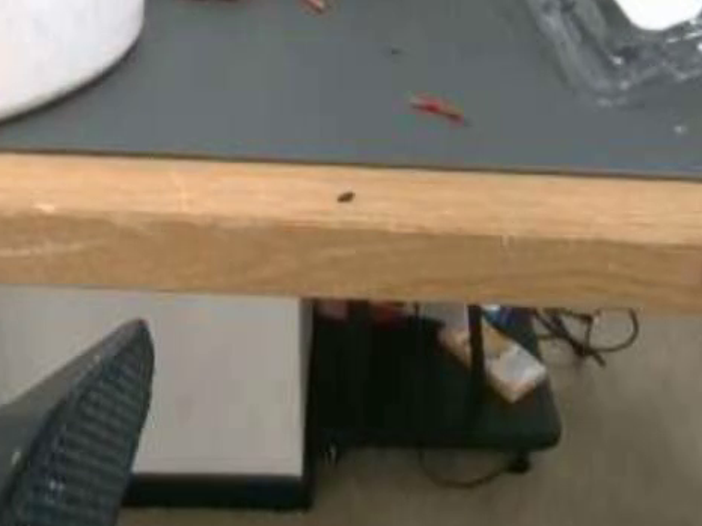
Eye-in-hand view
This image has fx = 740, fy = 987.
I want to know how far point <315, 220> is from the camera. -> 23.6 cm
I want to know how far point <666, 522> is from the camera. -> 119.3 cm
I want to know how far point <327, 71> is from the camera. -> 32.8 cm
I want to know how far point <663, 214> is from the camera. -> 24.5 cm
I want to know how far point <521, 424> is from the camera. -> 125.1 cm
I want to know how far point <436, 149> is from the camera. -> 27.3 cm
